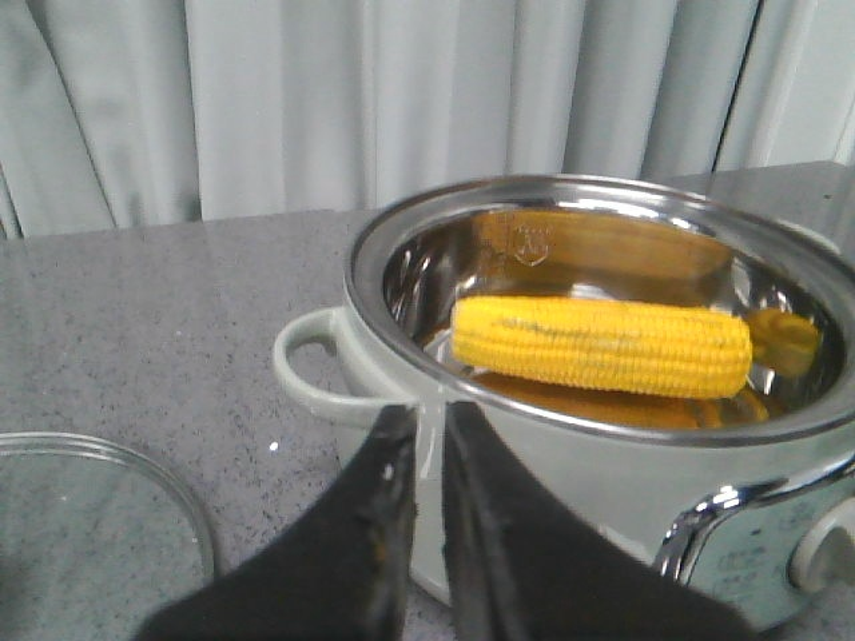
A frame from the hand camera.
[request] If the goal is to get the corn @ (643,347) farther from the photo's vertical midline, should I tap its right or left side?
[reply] Left
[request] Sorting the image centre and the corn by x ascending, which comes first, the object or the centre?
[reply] The centre
